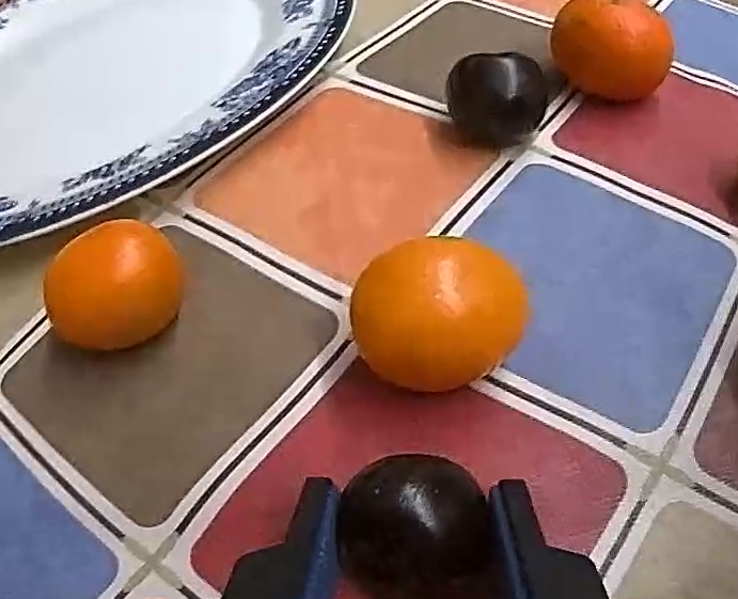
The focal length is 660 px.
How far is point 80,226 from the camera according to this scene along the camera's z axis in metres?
0.184

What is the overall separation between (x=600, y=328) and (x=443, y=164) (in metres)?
0.068

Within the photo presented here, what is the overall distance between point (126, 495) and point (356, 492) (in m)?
0.056

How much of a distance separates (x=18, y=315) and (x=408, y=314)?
115 millimetres

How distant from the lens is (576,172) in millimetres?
182

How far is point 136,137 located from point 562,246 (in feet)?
0.456

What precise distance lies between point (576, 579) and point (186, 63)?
0.220 metres

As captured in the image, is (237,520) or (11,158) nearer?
(237,520)

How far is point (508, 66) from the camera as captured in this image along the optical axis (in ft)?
0.579

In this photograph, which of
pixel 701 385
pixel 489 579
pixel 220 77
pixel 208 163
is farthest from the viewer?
pixel 220 77

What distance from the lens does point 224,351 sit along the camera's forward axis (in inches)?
6.05

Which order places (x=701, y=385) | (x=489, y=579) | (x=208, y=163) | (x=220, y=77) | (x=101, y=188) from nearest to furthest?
1. (x=489, y=579)
2. (x=701, y=385)
3. (x=101, y=188)
4. (x=208, y=163)
5. (x=220, y=77)

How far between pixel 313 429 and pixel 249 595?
56 mm

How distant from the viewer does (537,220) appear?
171 mm

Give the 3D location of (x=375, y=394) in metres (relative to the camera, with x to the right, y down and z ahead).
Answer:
(0.001, 0.021, 0.143)

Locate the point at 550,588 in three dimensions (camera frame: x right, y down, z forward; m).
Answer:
(0.025, 0.040, 0.083)

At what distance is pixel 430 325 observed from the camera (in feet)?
0.410

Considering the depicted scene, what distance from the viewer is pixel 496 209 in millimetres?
175

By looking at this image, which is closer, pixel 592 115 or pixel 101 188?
pixel 101 188

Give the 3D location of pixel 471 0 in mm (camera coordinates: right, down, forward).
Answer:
(41, -124, 250)

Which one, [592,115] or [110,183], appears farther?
[592,115]

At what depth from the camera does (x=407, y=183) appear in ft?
0.601

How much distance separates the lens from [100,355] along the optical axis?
0.156m
